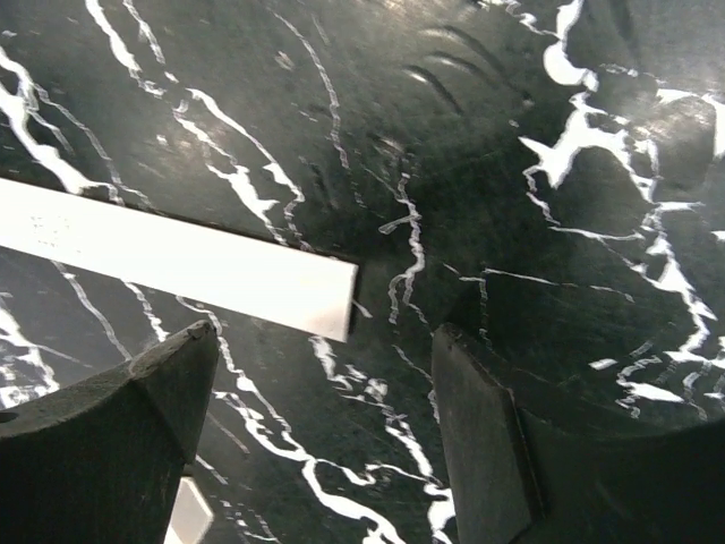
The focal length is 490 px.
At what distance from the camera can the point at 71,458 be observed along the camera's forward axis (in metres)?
0.069

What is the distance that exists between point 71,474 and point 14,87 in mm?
144

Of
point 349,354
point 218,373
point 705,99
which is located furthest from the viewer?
point 218,373

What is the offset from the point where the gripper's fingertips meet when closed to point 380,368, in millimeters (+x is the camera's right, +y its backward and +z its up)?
(19, -18, -14)

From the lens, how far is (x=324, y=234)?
149mm

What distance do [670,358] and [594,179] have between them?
57 millimetres

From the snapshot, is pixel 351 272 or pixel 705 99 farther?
pixel 351 272

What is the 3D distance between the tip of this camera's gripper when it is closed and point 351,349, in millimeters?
21

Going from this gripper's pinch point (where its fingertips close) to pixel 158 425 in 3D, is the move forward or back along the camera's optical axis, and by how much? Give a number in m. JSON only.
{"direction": "back", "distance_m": 0.048}

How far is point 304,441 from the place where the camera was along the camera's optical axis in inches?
7.68

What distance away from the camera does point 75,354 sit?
0.694 feet

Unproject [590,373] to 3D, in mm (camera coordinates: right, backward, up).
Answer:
(67, -146, -30)

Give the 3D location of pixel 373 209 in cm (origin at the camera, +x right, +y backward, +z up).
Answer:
(0.3, -14.0, 1.8)

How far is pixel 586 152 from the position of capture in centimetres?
11.9

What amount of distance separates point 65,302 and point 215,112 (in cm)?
11.5

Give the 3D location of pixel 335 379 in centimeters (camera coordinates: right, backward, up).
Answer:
(-1.0, -17.5, -3.8)

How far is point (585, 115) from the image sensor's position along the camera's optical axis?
0.115 metres

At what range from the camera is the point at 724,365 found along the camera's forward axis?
0.438 feet

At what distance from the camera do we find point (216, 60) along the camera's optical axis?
133 millimetres

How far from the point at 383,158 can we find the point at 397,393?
3.22 inches

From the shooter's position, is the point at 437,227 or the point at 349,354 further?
the point at 349,354

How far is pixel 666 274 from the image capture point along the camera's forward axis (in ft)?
0.415

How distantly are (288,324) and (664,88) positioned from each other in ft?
0.404

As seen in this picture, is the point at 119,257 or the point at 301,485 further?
the point at 301,485

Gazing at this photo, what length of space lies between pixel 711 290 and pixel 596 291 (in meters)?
0.026

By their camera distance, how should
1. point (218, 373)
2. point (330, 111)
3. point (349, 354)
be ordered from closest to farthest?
point (330, 111)
point (349, 354)
point (218, 373)

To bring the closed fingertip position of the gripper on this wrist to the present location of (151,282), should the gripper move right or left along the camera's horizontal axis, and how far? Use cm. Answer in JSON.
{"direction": "left", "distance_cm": 6.4}
